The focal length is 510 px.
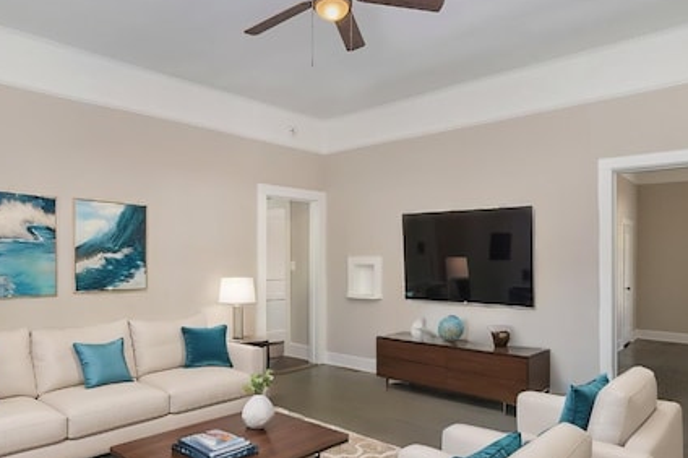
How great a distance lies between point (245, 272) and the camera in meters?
5.71

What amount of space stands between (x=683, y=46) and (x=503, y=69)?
4.75 ft

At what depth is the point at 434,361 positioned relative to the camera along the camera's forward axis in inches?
198

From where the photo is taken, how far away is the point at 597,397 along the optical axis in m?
2.07

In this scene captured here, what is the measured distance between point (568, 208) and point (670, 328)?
18.3ft

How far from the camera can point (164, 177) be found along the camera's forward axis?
5.09m

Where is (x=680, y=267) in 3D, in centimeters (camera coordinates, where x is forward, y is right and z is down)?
(855, 571, 67)

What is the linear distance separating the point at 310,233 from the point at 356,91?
2.00 metres

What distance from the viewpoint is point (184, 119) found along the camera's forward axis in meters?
5.29

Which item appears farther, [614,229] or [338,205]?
[338,205]

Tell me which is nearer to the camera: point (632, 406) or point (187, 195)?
point (632, 406)

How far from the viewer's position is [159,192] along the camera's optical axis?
503cm

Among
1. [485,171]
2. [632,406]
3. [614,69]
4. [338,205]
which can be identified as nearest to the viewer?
[632,406]

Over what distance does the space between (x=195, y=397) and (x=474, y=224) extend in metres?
3.20

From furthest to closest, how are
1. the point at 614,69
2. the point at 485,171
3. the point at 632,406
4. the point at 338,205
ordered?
1. the point at 338,205
2. the point at 485,171
3. the point at 614,69
4. the point at 632,406

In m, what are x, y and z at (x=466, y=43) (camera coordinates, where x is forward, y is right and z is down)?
(4.40, 1.03, -1.55)

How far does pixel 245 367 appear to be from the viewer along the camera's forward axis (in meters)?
4.45

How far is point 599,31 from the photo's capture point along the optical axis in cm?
421

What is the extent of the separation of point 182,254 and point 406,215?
8.26 feet

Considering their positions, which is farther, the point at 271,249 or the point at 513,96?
the point at 271,249

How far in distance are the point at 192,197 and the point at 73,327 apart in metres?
1.70

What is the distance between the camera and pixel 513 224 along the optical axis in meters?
5.02

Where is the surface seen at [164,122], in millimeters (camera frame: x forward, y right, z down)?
(5138, -1789, -1044)
